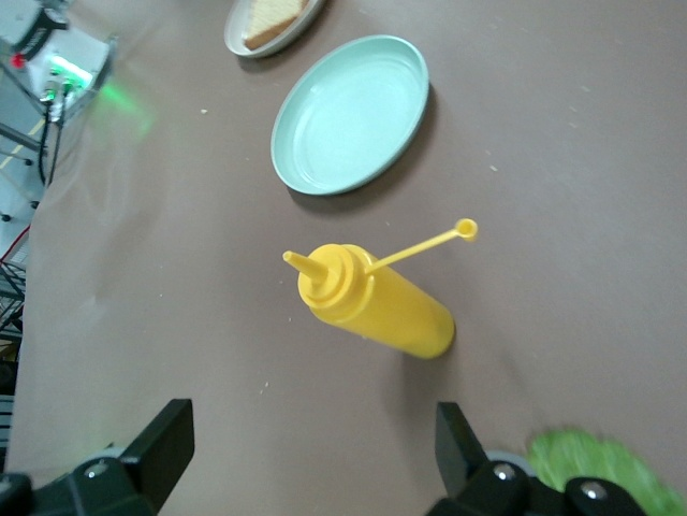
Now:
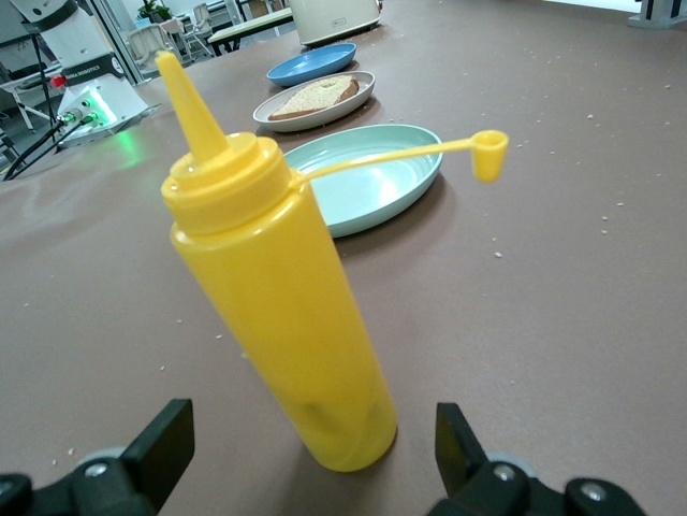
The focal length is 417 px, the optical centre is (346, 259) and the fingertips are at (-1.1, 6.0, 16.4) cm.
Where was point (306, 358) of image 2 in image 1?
[402, 331]
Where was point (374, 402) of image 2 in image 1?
[439, 325]
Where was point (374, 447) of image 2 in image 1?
[445, 342]
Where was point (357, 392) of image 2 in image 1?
[430, 328]
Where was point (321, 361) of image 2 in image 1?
[409, 329]
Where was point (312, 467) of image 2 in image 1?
[413, 360]
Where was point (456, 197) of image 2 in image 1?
[449, 108]
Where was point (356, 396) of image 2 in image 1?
[430, 330]
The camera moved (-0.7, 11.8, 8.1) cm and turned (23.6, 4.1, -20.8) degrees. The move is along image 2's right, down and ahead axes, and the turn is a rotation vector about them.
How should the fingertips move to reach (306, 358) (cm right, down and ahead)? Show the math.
Match in image 1: (402, 331)
Lens distortion: small
With the camera's turn undone = (402, 331) rotated by (-23.6, -4.1, 20.8) degrees = (310, 542)
Disparity in y = 542 - 358 = 184 px
Pixels from centre = 542 - 259 = 283 px
Depth = (focal length × move down - pixels from centre × move ahead) / disparity = (417 × 11.8 - 283 × 8.1) / 184 = (4920.6 - 2292.3) / 184 = 2628.3 / 184 = 14.3 cm
Right of the camera = (x - centre x) × depth / focal length = (306 - 346) × 14.3 / 417 = -1.4 cm
Down from the camera = (y - centre y) × depth / focal length = (358 - 259) × 14.3 / 417 = 3.4 cm
From the fingertips = (right, down, depth) - fingertips = (-1.4, 3.4, 14.3) - (-1.1, 6.0, 16.4) = (-0.3, -2.6, -2.1) cm
Between the fingers? no
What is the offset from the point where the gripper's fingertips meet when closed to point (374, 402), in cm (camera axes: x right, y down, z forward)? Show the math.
Match in image 1: (439, 325)
Lens distortion: small
With the camera's turn undone = (439, 325) rotated by (-23.6, -4.1, 20.8) degrees = (353, 550)
Disparity in y = 550 - 402 = 148 px
Pixels from centre = 550 - 259 = 291 px
Depth = (focal length × move down - pixels from centre × move ahead) / disparity = (417 × 11.8 - 291 × 8.1) / 148 = (4920.6 - 2357.1) / 148 = 2563.5 / 148 = 17.3 cm
Right of the camera = (x - centre x) × depth / focal length = (374 - 346) × 17.3 / 417 = 1.2 cm
Down from the camera = (y - centre y) × depth / focal length = (402 - 259) × 17.3 / 417 = 5.9 cm
From the fingertips = (right, down, depth) - fingertips = (1.2, 5.9, 17.3) - (-1.1, 6.0, 16.4) = (2.3, -0.1, 0.9) cm
Between the fingers? maybe
